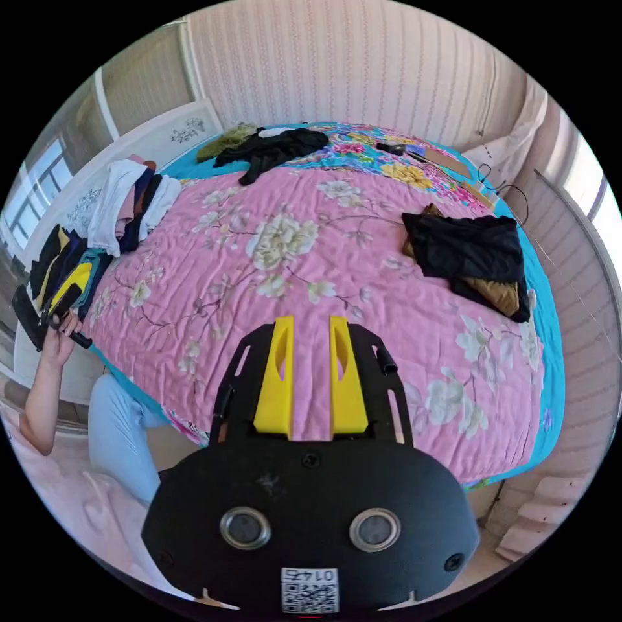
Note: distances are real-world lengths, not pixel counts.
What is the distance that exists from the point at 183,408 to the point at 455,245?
2.030ft

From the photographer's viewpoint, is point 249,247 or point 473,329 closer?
point 473,329

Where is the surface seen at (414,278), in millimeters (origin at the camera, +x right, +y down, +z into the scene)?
(203, -77, 325)

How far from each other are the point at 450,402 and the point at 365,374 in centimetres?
27.8

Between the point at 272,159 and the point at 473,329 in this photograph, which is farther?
the point at 272,159

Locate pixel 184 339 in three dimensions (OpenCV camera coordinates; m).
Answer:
(-0.253, 0.042, 0.305)

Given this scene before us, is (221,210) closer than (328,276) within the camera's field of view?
No

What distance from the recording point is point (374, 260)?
34.7cm

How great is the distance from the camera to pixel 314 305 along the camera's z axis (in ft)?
1.002

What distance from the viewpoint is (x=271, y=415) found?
0.062 metres

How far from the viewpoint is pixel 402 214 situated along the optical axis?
0.390m

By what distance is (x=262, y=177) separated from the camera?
50.9 centimetres

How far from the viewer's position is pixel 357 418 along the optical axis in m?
0.060

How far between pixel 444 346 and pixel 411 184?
0.574 m

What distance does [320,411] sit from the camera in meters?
0.242

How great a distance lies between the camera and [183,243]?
0.413 meters

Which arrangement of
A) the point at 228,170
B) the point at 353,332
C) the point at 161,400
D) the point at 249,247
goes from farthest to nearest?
the point at 228,170
the point at 249,247
the point at 161,400
the point at 353,332

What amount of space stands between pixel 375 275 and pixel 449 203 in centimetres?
48.1

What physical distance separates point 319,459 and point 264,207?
54.1cm

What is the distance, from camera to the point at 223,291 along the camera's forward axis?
13.43 inches

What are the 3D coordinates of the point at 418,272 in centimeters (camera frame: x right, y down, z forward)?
(21.8, -9.3, 33.2)

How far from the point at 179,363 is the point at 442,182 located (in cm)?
104.5

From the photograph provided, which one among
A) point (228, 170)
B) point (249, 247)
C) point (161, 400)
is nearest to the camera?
point (161, 400)
